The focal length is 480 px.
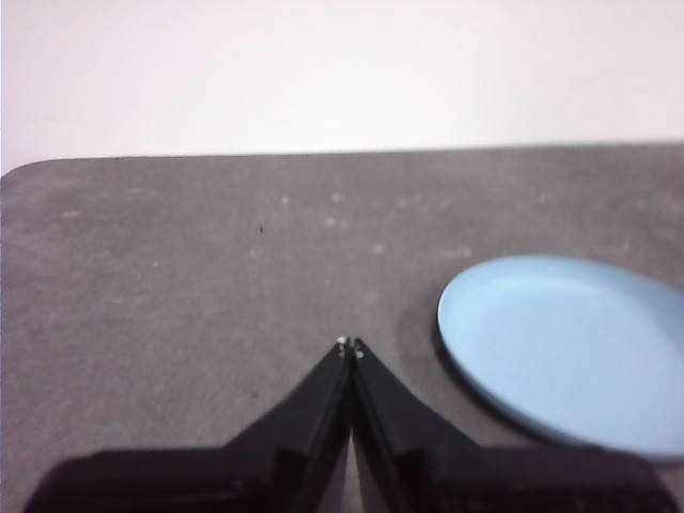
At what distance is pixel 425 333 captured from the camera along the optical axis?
364 millimetres

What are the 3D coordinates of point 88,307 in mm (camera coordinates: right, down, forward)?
(-205, 39, 382)

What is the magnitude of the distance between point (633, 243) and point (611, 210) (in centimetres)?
8.9

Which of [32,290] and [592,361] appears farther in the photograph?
[32,290]

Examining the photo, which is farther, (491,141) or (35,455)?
(491,141)

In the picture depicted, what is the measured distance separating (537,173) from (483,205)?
16.6 cm

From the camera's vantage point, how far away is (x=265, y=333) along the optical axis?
35.8 cm

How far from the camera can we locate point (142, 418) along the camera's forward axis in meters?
0.285

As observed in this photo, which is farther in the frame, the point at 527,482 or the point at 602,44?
the point at 602,44

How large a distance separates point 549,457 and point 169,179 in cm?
65.4

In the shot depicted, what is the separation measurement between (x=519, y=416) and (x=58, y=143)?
2.342ft

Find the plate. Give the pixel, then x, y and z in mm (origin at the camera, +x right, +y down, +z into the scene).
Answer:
(566,354), at (152, 68, 342)

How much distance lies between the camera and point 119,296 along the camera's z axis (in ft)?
1.296

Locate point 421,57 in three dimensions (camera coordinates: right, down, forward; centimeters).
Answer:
(10.6, -29.9, 72.7)

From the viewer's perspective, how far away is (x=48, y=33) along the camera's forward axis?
63.4 centimetres

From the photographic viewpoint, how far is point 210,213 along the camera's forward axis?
0.549 meters

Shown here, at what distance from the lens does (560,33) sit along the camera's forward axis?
0.743m

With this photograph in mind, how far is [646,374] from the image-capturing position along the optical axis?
0.325 m
